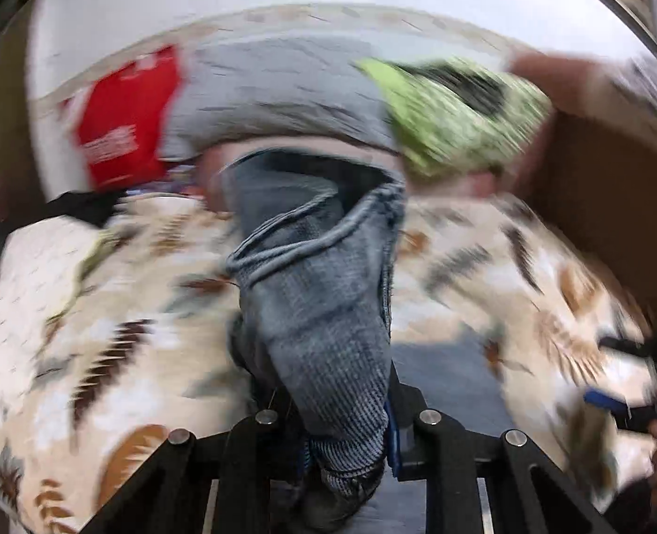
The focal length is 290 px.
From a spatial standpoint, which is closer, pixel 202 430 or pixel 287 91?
pixel 202 430

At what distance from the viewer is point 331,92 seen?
568 millimetres

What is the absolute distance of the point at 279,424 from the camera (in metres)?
0.07

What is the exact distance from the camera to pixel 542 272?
0.43 metres

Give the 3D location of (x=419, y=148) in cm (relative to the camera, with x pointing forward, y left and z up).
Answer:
(59.2, -20.1, 27.1)

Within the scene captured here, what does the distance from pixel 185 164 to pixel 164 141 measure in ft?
0.28

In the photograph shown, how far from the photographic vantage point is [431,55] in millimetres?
650

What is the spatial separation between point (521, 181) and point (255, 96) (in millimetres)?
743

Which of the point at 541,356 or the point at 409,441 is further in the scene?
the point at 541,356

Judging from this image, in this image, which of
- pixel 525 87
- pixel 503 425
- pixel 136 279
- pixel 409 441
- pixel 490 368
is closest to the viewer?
pixel 409 441

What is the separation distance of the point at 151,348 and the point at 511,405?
427mm

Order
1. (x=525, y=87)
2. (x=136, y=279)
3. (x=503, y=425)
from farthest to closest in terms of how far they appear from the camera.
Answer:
(x=525, y=87)
(x=136, y=279)
(x=503, y=425)

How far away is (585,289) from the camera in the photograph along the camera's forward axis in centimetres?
36.7

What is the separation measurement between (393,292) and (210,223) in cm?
43.2

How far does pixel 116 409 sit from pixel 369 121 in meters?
0.70

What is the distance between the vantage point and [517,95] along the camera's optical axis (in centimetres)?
52.8

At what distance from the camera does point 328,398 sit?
0.246 ft

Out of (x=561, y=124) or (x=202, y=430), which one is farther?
(x=561, y=124)

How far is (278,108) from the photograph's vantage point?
1.878 ft

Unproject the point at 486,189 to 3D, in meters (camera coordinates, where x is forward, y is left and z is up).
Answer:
(0.689, -0.430, 0.220)

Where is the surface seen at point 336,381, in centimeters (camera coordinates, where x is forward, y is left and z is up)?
(7.6, -0.2, -3.2)

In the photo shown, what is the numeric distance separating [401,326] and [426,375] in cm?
7.9

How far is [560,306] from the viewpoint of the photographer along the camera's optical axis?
0.35 m
